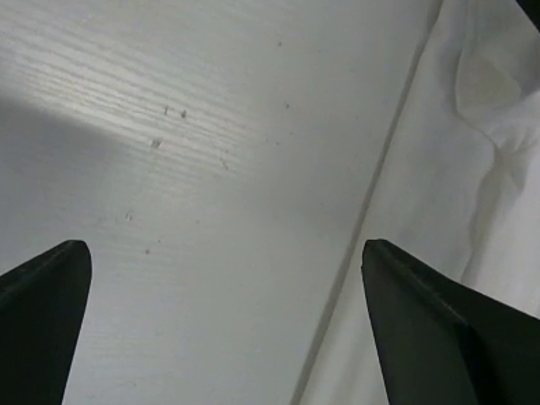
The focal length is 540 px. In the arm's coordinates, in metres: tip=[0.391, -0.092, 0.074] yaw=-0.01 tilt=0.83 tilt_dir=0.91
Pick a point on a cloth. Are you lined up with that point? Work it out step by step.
Cloth: at (493, 170)
Spot straight below the gripper: (124, 193)
Error right in the picture ≈ 0.243 m
Error up in the picture ≈ -0.021 m (measured parallel to the ground, though from here the point appears above the landing spot)
Picture right, in the arm's axes = (cos(yaw), sin(yaw)) = (cos(-0.01), sin(-0.01)) = (1.000, -0.010)
Picture up, in the arm's axes = (-sin(yaw), cos(yaw)) = (0.010, 1.000)
Move = error right × picture right + error up × picture up = 0.243 × (1.000, -0.010) + (-0.021) × (0.010, 1.000) = (0.243, -0.023) m
New position = tip + move = (0.391, -0.092) + (0.243, -0.023) = (0.634, -0.115) m
Length of the move = √(0.243² + (-0.023)²) = 0.244 m
Lined up (within 0.02 m)? 0.244 ≥ 0.02, so no
